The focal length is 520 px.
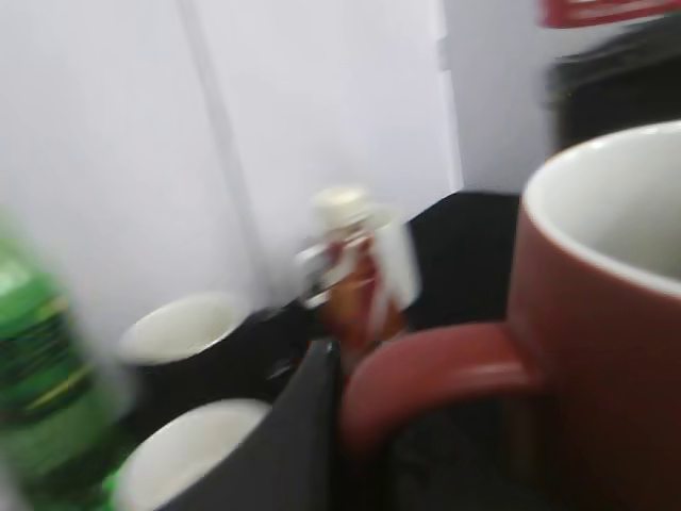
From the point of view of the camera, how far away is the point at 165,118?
0.439 m

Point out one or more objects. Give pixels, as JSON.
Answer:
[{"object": "red cup", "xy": [601, 320]}]

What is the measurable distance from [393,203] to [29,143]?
1.488 feet

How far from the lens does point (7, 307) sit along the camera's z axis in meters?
0.262

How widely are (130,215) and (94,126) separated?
72 millimetres

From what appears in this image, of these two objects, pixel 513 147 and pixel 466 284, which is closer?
pixel 466 284

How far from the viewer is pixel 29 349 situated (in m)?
0.269

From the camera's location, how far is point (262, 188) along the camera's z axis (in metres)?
0.526

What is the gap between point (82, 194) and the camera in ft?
1.278

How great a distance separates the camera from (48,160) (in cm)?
37.0

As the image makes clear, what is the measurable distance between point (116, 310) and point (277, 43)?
0.990 feet

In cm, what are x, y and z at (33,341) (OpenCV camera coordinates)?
(-15.7, 5.3, 27.1)

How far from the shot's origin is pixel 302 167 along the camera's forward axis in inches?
22.49

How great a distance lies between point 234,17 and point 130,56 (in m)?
0.120

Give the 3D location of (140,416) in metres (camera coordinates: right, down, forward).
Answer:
(-0.135, 0.121, 0.356)

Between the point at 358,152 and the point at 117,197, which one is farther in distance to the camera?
the point at 358,152

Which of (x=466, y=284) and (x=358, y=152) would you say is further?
(x=358, y=152)

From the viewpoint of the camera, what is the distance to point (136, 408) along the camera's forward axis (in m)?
0.359
